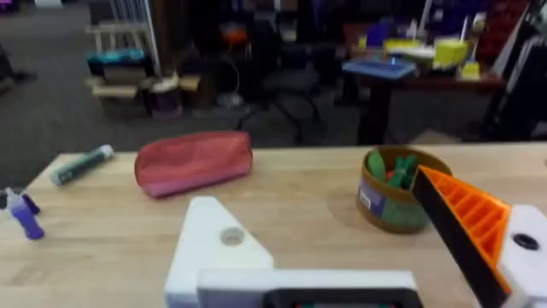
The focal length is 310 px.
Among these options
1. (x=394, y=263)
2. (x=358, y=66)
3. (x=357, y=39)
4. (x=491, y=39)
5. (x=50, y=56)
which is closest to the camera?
(x=394, y=263)

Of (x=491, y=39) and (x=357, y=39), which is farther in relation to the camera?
(x=491, y=39)

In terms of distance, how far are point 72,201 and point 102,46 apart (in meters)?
3.704

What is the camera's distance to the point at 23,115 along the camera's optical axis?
3.170m

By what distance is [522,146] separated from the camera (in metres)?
0.749

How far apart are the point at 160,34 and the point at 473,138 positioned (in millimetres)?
3192

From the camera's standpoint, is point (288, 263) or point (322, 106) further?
point (322, 106)

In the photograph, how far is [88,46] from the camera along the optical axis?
519.6cm

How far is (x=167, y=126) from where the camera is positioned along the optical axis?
116.37 inches

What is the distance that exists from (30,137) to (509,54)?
427.9 centimetres

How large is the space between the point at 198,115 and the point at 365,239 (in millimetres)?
2817

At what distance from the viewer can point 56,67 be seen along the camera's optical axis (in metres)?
4.534

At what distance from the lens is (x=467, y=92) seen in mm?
3458

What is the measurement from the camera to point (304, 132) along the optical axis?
2.731m

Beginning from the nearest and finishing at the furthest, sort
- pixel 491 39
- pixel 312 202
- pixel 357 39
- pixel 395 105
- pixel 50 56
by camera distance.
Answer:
pixel 312 202, pixel 357 39, pixel 395 105, pixel 491 39, pixel 50 56

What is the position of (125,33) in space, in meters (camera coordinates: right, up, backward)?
(-1.661, 1.404, -3.546)

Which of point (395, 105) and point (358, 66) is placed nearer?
point (358, 66)

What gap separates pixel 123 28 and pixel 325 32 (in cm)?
226.5

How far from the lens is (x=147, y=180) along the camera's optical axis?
0.606m

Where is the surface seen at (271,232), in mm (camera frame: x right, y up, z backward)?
(1, -127, -527)

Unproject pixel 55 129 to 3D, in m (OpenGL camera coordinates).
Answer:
(-2.019, 0.257, -2.909)

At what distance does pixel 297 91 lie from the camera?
2.503 m

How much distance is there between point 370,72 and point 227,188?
116.2cm
